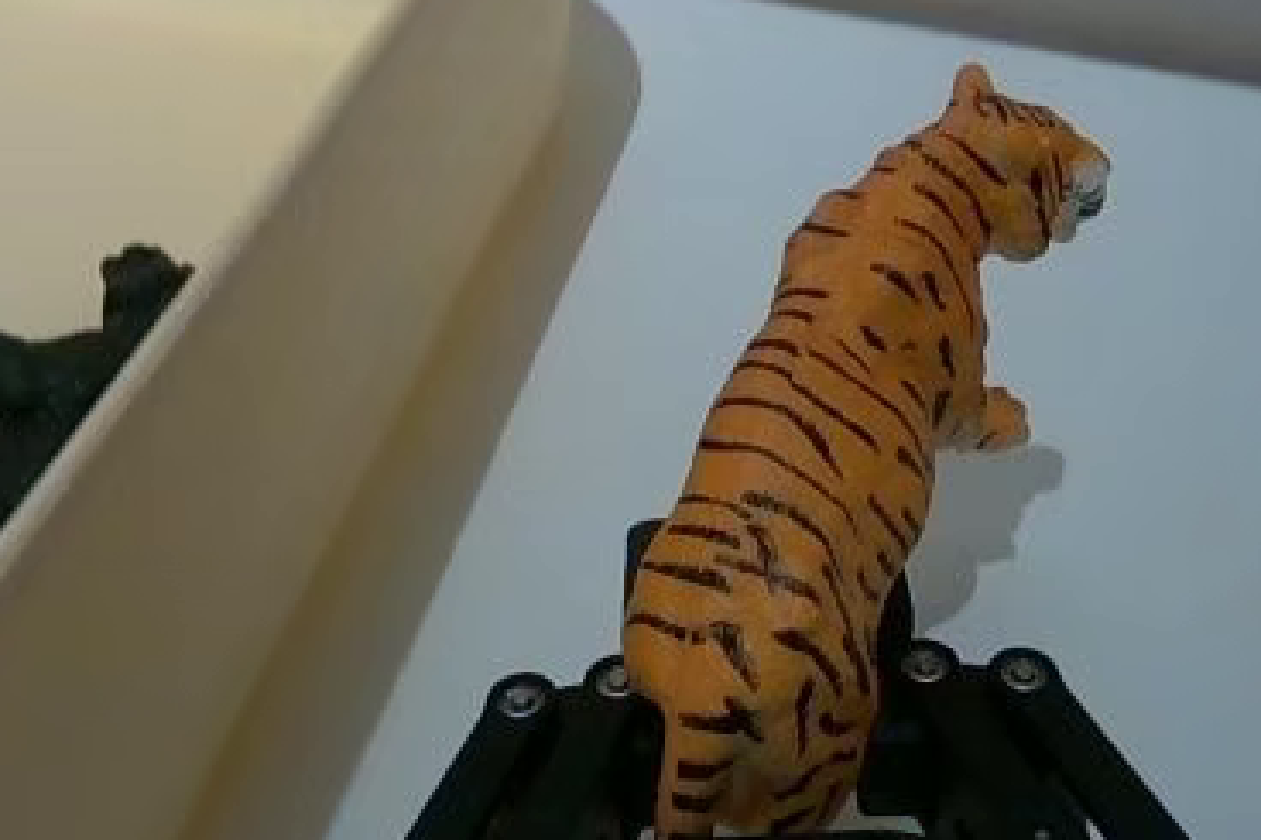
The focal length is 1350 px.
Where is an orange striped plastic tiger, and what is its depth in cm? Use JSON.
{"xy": [854, 430], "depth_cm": 15.1}
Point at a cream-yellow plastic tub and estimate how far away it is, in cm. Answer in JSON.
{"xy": [450, 84], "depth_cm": 19.5}
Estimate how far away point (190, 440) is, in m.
0.141
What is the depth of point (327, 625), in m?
0.198
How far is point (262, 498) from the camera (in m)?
0.166
